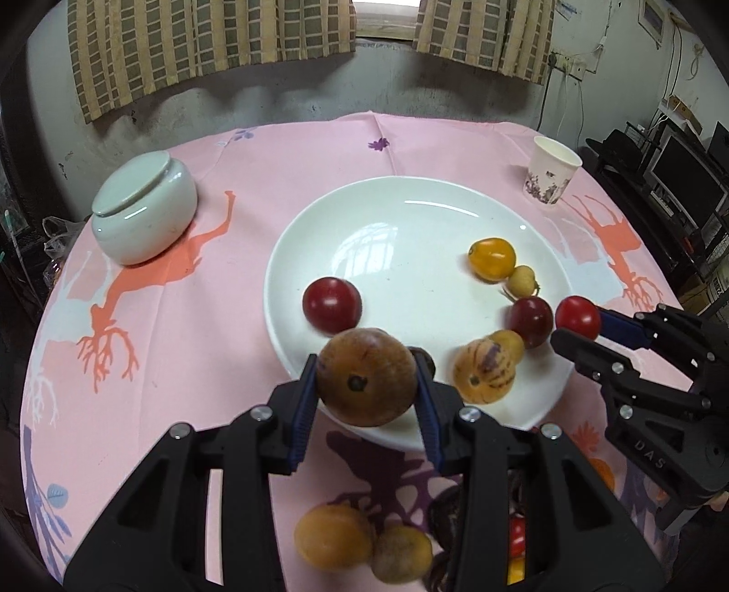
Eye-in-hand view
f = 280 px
Question: Which is bigger in real life, the round brown fruit at <367, 377> or the paper cup?
Answer: the paper cup

Question: Considering only the image's vertical axis, to reach the white plate at <410, 219>, which way does the round brown fruit at <367, 377> need to move?
Answer: up

Question: In the wrist camera's frame, what's the left/right, up/down and forward/back translation from the paper cup at <550, 176> to the white plate at <410, 219>? No need to be exact.
Answer: 19 centimetres to the left, 7 centimetres down, 0 centimetres back

